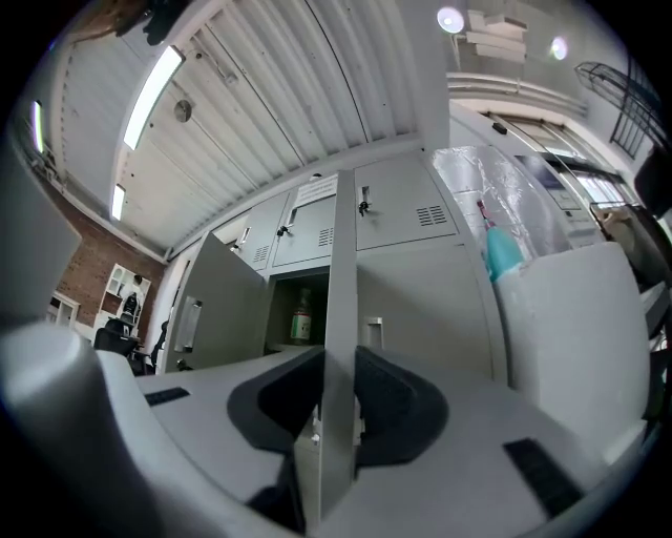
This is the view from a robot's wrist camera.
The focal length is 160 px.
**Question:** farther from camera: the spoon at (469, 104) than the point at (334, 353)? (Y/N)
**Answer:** not in frame

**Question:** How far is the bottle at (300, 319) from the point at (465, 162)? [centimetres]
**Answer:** 89.0 cm

